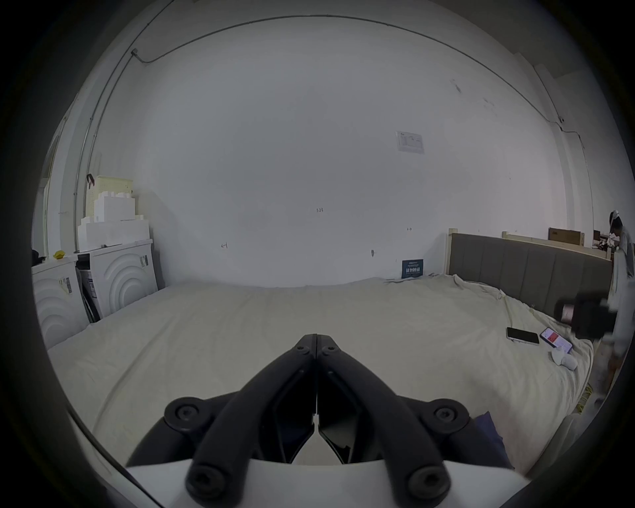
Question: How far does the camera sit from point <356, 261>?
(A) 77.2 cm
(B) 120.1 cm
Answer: B

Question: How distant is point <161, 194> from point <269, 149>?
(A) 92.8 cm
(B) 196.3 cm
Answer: A

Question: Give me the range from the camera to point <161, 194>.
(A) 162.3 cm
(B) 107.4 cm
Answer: B

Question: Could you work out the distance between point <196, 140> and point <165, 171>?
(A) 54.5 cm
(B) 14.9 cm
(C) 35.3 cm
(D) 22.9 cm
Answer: C

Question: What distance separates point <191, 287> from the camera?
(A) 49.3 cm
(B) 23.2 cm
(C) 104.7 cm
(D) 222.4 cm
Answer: C

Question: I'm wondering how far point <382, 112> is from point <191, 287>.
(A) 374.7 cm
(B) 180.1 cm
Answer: B

